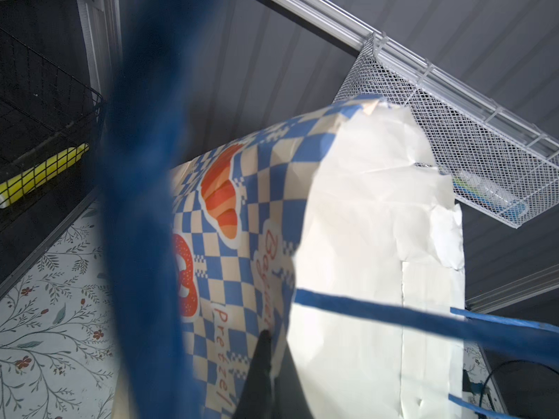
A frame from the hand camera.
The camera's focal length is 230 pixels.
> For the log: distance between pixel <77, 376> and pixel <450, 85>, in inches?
28.8
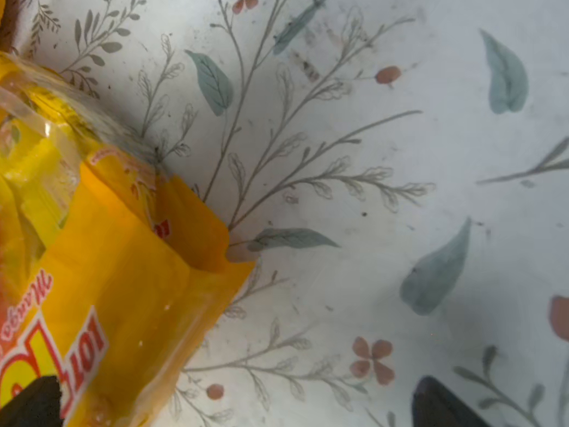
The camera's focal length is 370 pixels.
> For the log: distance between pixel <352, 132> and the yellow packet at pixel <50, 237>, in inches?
4.2
